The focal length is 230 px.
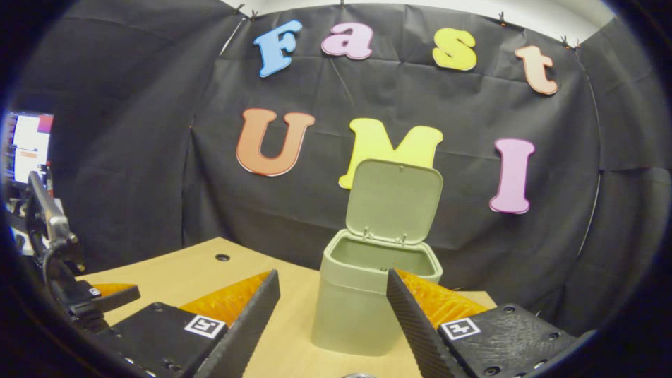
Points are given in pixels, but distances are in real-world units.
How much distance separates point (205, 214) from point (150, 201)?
27.6 centimetres

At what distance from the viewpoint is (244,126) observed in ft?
2.817

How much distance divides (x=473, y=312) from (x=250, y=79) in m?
1.114

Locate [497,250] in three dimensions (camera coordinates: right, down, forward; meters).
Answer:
(0.589, 0.269, 0.645)

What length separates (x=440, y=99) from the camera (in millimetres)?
713

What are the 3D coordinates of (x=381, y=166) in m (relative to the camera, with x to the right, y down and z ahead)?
(0.094, -0.052, 0.455)

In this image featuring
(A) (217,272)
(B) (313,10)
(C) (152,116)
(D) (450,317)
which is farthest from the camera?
(B) (313,10)

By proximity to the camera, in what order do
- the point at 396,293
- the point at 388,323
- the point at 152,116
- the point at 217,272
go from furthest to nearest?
the point at 152,116 → the point at 217,272 → the point at 388,323 → the point at 396,293

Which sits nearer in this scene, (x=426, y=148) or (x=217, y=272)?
(x=217, y=272)

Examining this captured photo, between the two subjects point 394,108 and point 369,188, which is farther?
point 394,108

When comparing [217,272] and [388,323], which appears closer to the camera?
[388,323]

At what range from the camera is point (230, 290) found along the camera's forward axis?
111 mm

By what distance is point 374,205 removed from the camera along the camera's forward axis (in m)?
0.477

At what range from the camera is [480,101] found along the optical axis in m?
0.657

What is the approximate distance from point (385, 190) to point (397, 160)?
340 mm

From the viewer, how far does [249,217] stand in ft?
2.840

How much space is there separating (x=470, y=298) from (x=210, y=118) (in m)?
1.352

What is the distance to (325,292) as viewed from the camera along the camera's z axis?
1.073 ft

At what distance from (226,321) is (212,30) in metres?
1.355

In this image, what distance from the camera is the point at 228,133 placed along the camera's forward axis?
862 millimetres

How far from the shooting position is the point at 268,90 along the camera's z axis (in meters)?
0.861

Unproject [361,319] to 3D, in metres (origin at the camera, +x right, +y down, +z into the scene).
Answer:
(0.043, 0.253, 0.322)

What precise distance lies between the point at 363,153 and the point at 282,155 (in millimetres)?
308
